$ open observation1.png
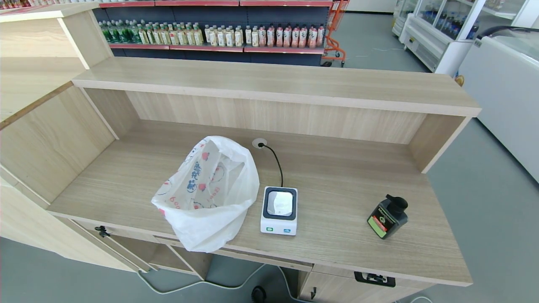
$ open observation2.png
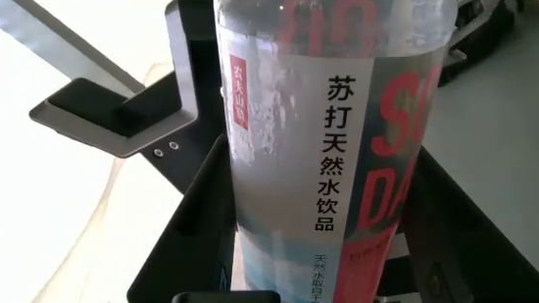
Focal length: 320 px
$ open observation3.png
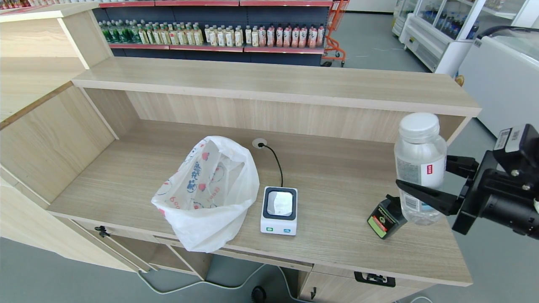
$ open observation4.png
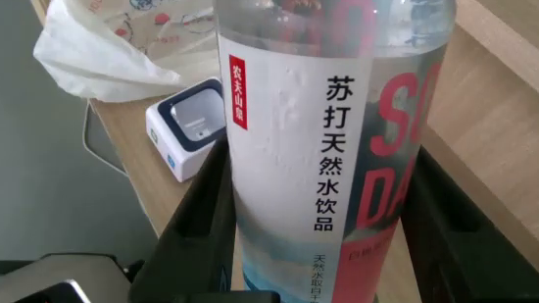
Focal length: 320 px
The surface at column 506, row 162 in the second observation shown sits 1.4 m from the camera.
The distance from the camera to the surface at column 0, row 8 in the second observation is 1.1 m.
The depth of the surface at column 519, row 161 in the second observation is 1.4 m.
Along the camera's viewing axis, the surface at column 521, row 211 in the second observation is 1.2 m out.
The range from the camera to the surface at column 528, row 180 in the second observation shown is 1.3 m.
